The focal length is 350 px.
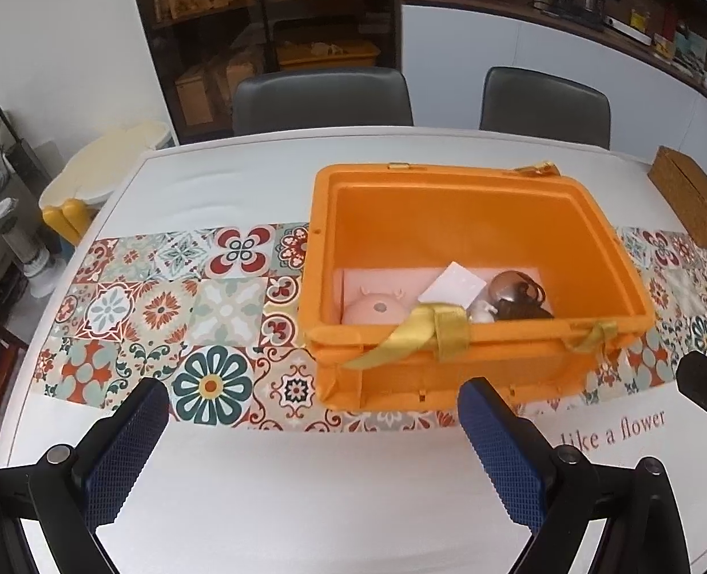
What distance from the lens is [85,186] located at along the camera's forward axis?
1.055 metres

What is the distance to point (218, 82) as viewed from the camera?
1116mm

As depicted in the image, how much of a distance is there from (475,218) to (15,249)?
1.975 meters

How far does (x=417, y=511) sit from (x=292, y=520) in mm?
112

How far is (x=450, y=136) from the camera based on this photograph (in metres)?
0.663

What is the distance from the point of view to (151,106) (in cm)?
129.1

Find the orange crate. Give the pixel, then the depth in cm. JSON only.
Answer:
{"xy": [465, 212], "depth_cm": 35.4}

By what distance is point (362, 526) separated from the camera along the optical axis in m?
0.259

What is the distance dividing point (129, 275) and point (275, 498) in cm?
37.4

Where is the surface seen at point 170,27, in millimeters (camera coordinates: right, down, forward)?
(-622, -939, 874)

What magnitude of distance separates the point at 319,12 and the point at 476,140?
1.140 m

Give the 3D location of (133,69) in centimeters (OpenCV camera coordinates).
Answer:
(-95.2, -98.3, 111.8)

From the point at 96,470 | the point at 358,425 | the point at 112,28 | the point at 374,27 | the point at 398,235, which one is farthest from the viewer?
the point at 374,27

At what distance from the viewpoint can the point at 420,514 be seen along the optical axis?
0.265 m

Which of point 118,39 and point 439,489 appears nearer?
point 439,489

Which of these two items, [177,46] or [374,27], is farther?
[374,27]

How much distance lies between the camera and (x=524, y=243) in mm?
387

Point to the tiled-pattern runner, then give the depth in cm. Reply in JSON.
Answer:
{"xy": [181, 305], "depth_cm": 40.8}

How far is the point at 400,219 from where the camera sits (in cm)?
36.4
